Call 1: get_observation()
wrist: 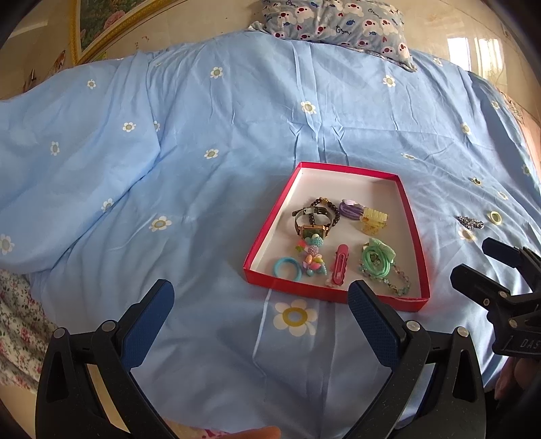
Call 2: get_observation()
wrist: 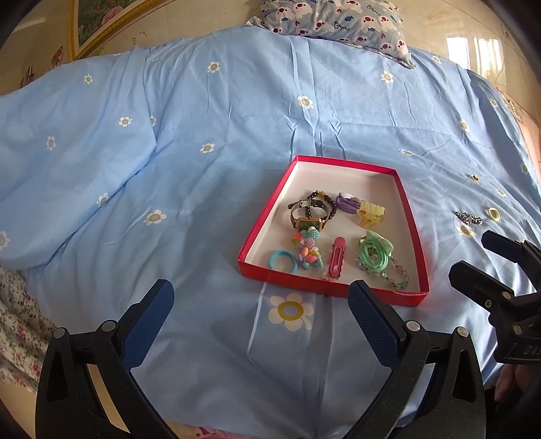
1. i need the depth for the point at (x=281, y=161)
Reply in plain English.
About 501 millimetres from the camera.
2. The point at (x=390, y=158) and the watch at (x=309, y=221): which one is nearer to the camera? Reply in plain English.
The watch at (x=309, y=221), by the look of it.
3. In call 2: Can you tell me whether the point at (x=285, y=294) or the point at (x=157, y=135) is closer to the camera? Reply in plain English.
It's the point at (x=285, y=294).
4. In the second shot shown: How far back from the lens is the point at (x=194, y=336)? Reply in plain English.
Estimated at 204 millimetres.
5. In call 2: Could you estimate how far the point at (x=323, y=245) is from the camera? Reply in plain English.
255 millimetres.
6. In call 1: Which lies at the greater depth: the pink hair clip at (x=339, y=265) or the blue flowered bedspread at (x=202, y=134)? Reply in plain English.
My answer is the blue flowered bedspread.
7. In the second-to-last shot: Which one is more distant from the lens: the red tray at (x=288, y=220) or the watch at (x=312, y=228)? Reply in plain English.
It would be the red tray.
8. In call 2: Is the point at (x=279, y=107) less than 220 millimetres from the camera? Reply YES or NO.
NO
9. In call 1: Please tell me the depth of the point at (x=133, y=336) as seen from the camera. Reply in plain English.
Its depth is about 60 millimetres.
